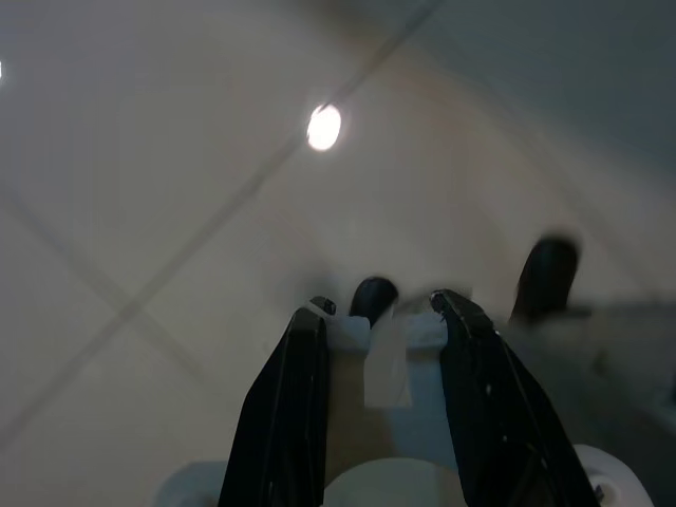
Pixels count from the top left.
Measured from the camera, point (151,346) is 25.4 in away.
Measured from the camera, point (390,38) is 23.7 in away.
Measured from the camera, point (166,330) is 25.3 in away.
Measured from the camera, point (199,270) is 24.9 in away.
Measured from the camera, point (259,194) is 24.5 in away.
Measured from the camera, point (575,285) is 24.9 in away.
